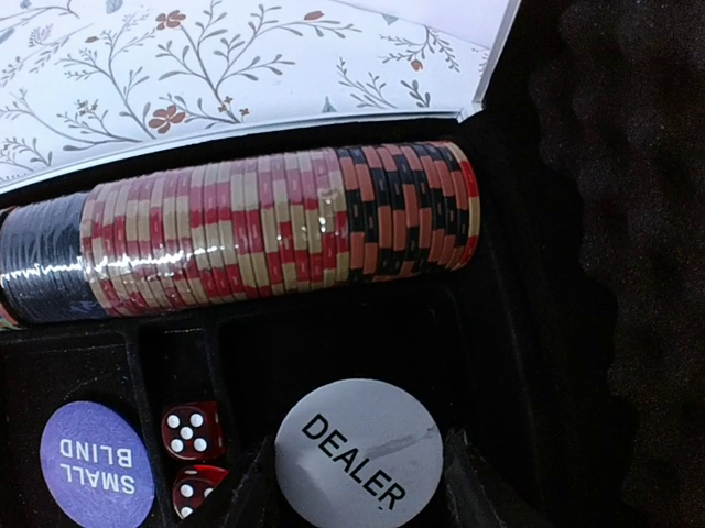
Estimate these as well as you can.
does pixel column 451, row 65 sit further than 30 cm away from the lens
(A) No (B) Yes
A

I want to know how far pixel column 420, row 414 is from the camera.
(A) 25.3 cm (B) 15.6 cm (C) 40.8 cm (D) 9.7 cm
D

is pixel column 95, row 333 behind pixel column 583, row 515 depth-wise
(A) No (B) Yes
B

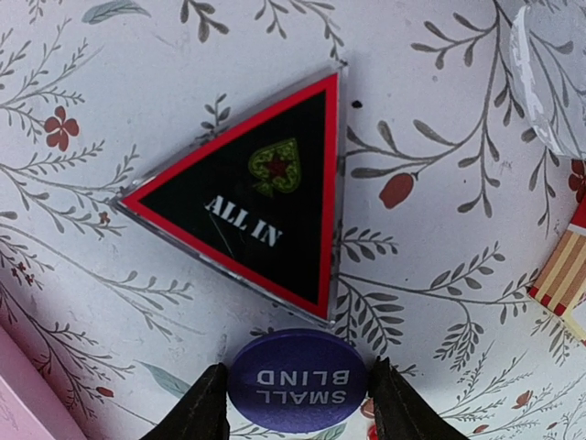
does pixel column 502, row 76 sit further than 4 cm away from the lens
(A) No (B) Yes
B

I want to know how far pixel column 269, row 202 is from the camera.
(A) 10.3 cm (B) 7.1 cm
B

